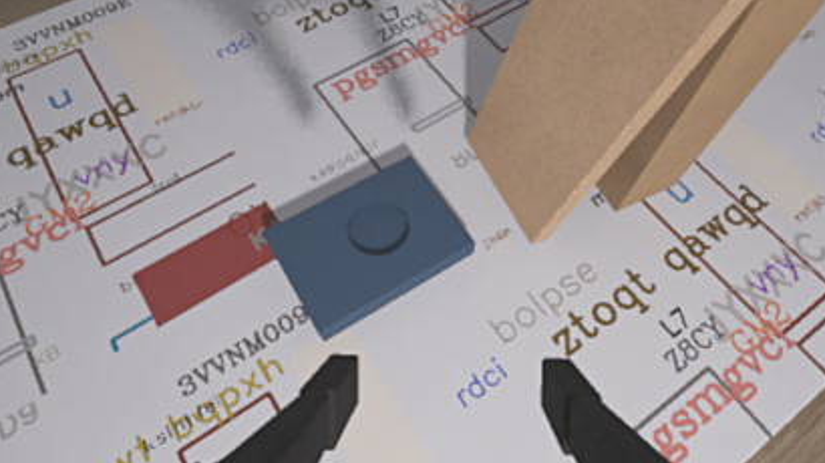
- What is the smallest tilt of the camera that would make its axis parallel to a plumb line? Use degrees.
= 27
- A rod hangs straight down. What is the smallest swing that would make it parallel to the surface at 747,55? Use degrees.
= 0
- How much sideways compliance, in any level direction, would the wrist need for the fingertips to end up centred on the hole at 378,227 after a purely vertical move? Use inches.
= 6
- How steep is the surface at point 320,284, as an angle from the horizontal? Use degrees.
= 0
